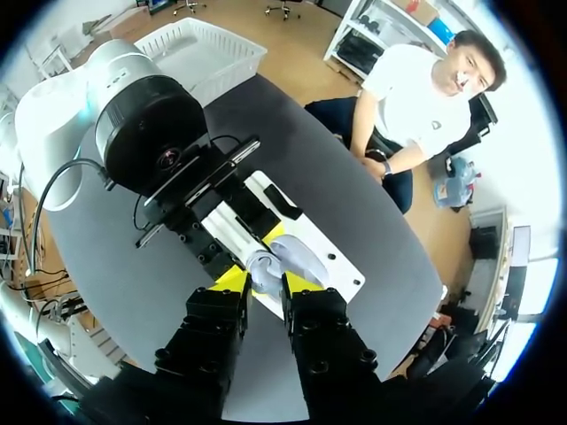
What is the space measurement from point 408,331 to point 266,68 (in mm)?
1834

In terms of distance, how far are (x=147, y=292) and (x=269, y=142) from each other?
1.184 feet

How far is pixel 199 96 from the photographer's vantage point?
28.9 centimetres

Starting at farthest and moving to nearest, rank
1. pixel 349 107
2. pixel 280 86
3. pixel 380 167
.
pixel 280 86 → pixel 349 107 → pixel 380 167

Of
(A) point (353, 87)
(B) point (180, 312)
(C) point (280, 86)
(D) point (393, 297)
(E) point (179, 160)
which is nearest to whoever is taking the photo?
(E) point (179, 160)

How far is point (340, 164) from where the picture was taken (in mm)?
358

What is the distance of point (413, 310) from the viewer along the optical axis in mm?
340

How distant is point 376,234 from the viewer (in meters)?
0.348

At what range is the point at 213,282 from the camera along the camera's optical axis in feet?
0.924

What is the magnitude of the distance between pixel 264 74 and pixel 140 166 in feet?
5.168

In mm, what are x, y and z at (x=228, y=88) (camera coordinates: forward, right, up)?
(336, -97, 254)

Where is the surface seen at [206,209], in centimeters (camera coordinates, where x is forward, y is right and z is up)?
(29.8, -11.0, -0.5)

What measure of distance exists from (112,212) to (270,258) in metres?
0.341

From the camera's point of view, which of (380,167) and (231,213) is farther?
(380,167)

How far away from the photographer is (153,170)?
99 millimetres

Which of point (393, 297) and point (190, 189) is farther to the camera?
point (393, 297)

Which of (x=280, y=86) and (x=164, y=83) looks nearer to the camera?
(x=164, y=83)

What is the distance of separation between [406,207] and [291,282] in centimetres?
85.3

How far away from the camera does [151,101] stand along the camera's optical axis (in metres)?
0.061

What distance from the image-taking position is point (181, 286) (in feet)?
0.888

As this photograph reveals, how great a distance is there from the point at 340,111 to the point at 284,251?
76.5cm

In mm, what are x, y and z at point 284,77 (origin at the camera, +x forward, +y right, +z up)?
(1283, 94, 1068)

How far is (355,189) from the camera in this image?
355 millimetres
